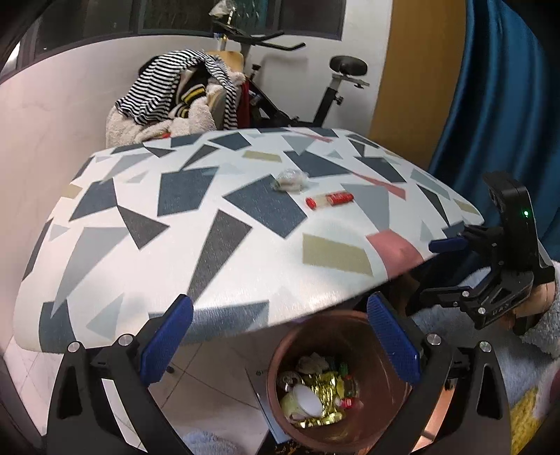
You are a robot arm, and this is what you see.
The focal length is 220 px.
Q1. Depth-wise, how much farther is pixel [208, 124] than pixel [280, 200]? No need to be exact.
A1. 338 millimeters

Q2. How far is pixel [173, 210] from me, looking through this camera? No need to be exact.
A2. 289 millimeters

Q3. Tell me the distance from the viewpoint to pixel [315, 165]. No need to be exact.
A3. 441 millimeters

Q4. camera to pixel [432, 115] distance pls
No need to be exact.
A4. 575 millimeters

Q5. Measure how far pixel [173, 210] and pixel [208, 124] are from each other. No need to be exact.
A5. 522 millimeters

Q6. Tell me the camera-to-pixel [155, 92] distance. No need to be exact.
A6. 659 millimeters

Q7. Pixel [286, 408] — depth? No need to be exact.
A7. 314 millimeters

